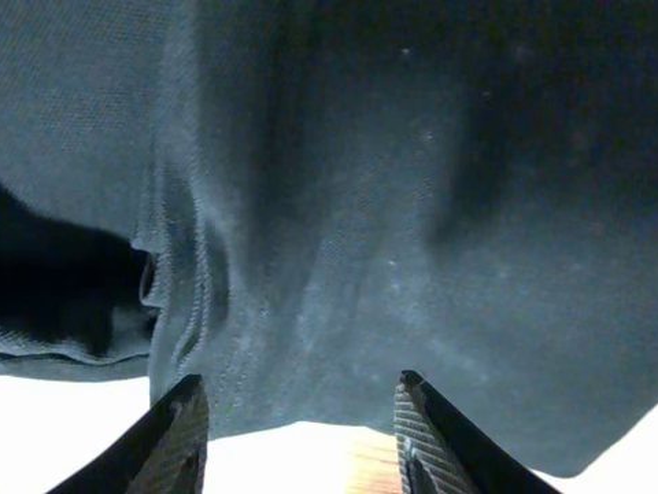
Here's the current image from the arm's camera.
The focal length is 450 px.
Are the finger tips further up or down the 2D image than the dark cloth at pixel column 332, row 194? down
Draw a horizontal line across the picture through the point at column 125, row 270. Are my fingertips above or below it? below
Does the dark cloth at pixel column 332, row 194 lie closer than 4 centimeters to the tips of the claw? no
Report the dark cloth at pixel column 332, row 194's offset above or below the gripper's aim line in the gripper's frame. 3.4 centimeters up
